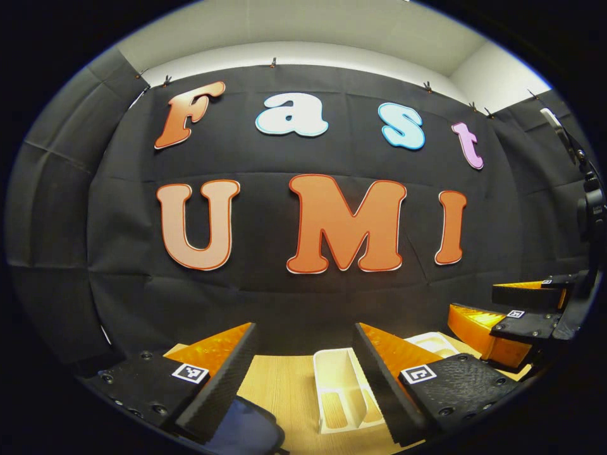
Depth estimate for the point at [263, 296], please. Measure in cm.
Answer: About 56.7 cm.
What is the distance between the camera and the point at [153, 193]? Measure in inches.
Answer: 21.0 in from the camera.
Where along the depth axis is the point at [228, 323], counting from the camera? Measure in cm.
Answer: It's roughly 58.0 cm from the lens.
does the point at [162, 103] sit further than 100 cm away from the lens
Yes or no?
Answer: no
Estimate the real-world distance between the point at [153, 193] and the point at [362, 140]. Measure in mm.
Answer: About 710 mm apart.
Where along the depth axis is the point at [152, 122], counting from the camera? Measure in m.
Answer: The camera is 0.511 m from the point at [152, 122].
